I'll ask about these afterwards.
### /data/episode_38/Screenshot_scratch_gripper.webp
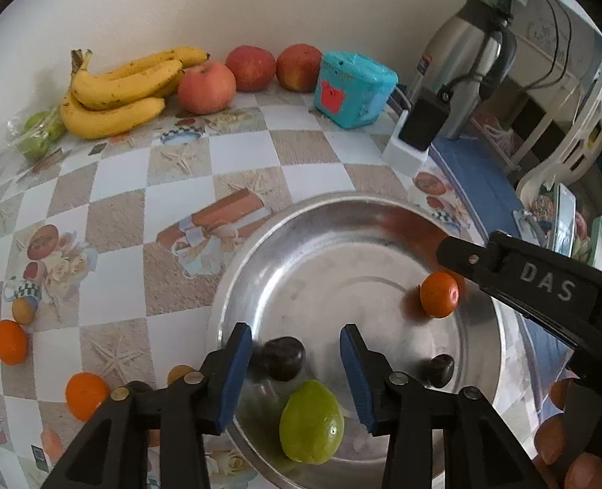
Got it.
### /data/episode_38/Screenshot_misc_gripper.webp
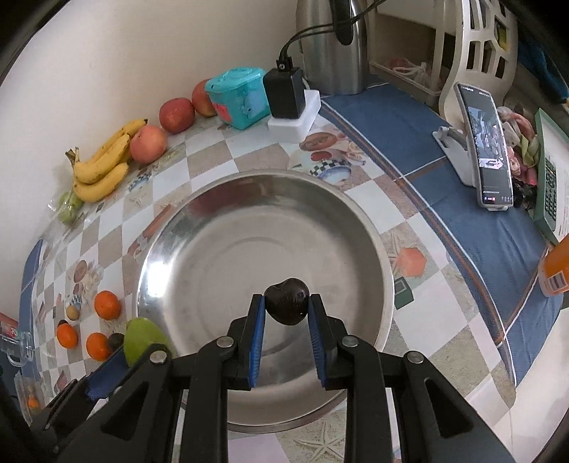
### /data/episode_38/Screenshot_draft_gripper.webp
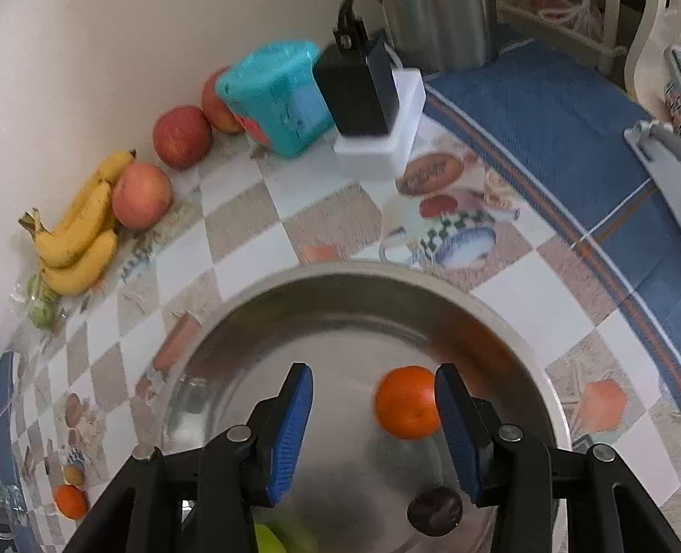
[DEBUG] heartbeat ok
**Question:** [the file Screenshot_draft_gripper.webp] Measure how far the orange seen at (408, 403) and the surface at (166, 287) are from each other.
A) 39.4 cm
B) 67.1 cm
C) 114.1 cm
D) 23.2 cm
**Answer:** D

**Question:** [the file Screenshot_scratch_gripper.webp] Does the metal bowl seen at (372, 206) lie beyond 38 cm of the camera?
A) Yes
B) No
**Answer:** B

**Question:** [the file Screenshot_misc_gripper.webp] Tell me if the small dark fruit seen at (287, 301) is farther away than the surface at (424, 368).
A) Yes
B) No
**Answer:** A

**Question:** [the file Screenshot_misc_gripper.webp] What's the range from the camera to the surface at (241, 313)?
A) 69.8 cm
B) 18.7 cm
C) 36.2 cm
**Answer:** B

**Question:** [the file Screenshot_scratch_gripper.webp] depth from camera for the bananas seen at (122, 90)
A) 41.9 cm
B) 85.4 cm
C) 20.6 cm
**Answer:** C

